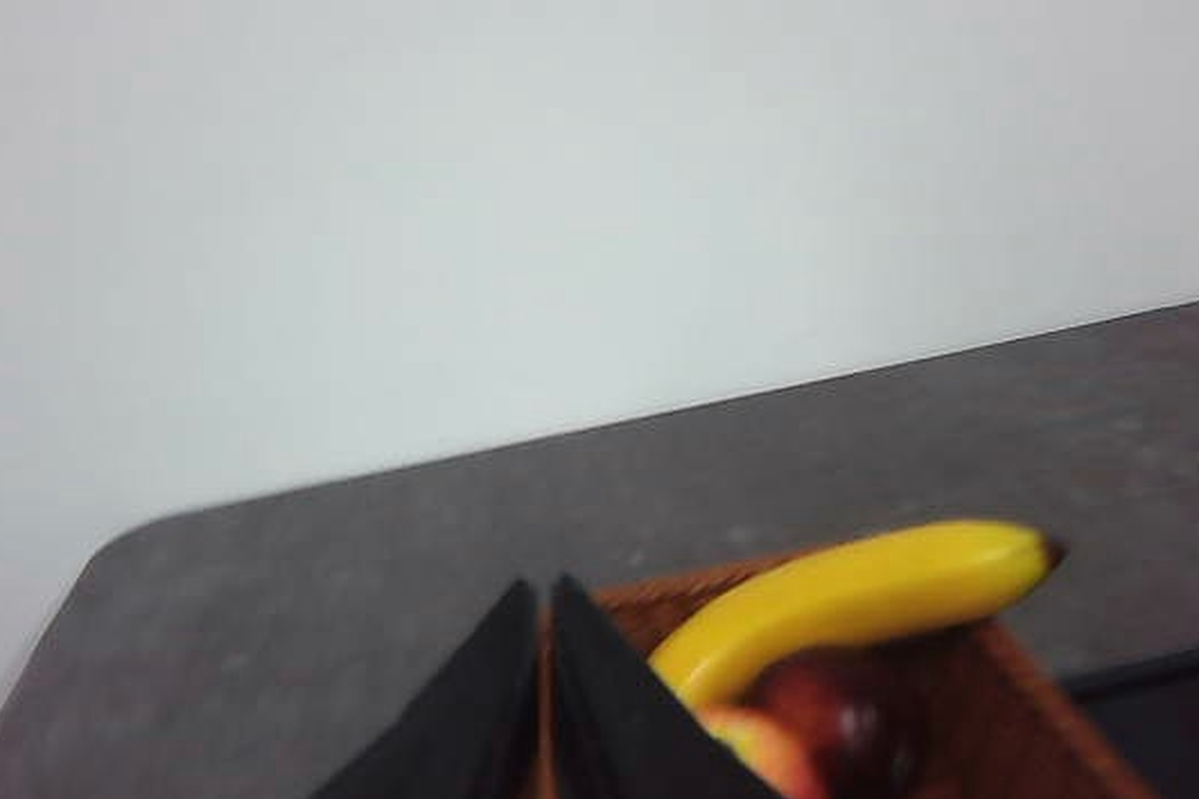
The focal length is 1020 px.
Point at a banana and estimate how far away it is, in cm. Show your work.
Location: (926, 576)
Edge pixels: (837, 547), (867, 641)
Apparent size = sqrt((867 - 837)^2 + (641 - 547)^2) = 99 px
Physical size: about 3.9 cm
Distance = focal length * physical size / apparent size = 1020 * 3.9 / 99 = 40.2 cm
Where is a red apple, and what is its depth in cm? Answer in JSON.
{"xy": [757, 739], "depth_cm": 35.1}
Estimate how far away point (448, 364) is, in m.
0.753
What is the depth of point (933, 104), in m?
0.744
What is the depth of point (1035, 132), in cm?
76.4
